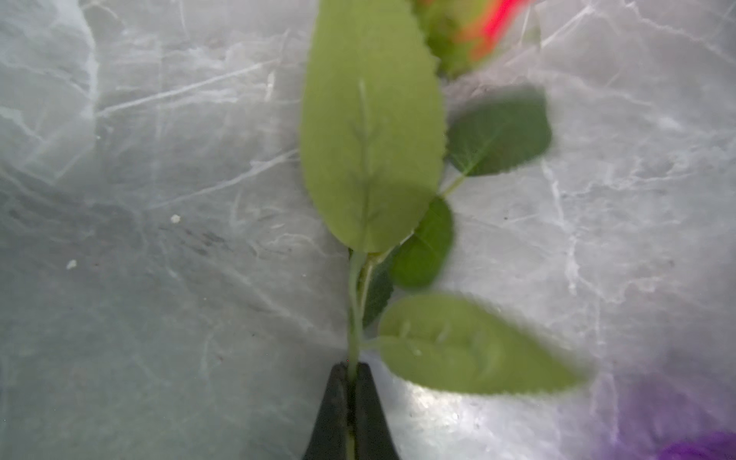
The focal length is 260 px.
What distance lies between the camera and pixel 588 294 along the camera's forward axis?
104mm

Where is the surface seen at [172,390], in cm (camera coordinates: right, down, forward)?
(-6.7, 5.4, 9.4)

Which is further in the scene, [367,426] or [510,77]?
[510,77]

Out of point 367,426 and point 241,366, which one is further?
point 241,366

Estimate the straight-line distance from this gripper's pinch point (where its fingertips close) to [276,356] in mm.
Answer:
29

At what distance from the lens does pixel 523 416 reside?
0.330ft

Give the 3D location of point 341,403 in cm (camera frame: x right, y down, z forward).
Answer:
(-0.3, 4.5, 7.2)

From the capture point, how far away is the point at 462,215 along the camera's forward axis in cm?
10.2

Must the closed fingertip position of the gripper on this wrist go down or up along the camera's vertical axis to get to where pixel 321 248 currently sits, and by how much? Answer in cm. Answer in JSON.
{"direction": "up", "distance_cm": 4.5}

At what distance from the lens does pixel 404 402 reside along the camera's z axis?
0.323ft

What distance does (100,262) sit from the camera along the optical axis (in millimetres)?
94

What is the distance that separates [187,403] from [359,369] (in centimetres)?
6.5

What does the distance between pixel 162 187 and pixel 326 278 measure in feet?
0.23

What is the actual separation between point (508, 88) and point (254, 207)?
0.11 metres

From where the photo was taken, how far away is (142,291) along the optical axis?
0.10 metres

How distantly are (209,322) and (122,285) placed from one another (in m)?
0.03

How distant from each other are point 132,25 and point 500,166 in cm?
15.3

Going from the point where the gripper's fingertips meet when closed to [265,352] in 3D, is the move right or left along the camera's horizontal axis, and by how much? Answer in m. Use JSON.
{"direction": "left", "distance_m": 0.032}

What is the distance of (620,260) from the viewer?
0.345 ft

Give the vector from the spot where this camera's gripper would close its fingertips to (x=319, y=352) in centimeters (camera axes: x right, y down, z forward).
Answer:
(-1.2, -0.8, 0.3)

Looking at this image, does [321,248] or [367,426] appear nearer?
[367,426]

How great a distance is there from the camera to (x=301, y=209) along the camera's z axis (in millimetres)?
99

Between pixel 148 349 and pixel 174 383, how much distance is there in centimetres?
1.5

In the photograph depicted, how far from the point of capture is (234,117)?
0.325 ft

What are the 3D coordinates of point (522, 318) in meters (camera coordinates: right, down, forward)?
(0.067, 0.032, 0.102)
